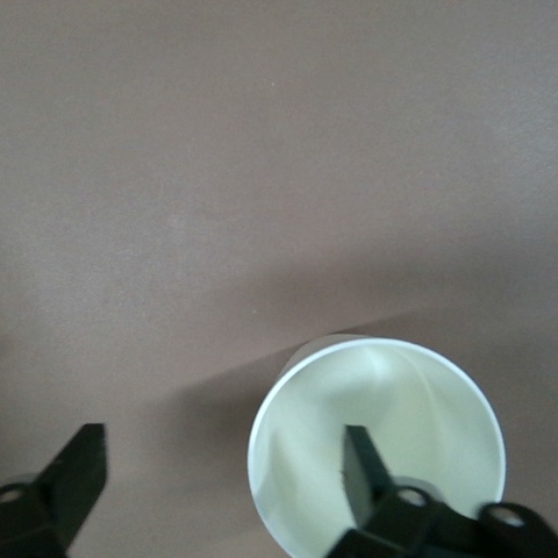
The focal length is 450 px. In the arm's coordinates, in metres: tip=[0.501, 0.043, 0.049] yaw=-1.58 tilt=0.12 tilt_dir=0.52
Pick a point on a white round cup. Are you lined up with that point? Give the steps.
White round cup: at (428, 419)
Spot straight below the gripper: (238, 413)
Error right in the picture ≈ 0.076 m
Error up in the picture ≈ 0.010 m
Picture right, in the arm's axes = (cos(yaw), sin(yaw)) = (cos(-1.58), sin(-1.58)) = (-0.009, -1.000)
Picture up, in the arm's axes = (-sin(yaw), cos(yaw)) = (1.000, -0.009)
Move = error right × picture right + error up × picture up = 0.076 × (-0.009, -1.000) + 0.010 × (1.000, -0.009) = (0.009, -0.076) m
Goal = tip + move = (0.501, 0.043) + (0.009, -0.076) = (0.510, -0.033) m
Length of the move = √(0.009² + (-0.076)²) = 0.077 m
Lined up (within 0.02 m)? 0.077 ≥ 0.02, so no
